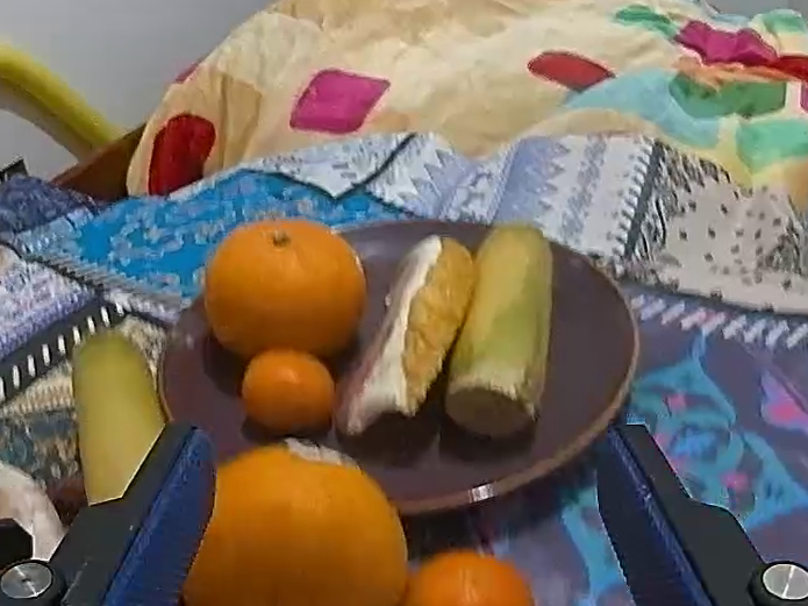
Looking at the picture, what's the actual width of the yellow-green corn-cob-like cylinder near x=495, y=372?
3.1 cm
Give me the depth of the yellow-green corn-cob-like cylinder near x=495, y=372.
23.4 cm
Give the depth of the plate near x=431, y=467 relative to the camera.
24.2 cm
